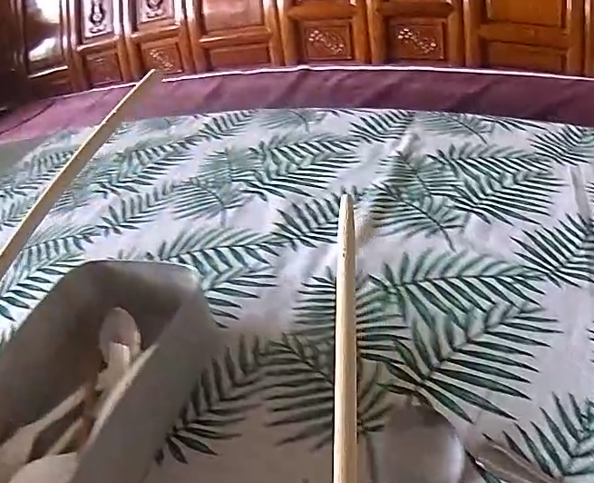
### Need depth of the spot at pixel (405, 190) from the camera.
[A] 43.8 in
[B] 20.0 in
B

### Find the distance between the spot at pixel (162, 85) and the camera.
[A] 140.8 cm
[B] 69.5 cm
A

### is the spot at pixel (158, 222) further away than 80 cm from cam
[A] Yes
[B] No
B

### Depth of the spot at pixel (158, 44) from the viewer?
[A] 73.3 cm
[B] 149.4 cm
B

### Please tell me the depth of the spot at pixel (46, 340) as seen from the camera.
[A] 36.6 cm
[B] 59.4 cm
A

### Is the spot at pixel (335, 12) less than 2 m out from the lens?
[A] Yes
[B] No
A

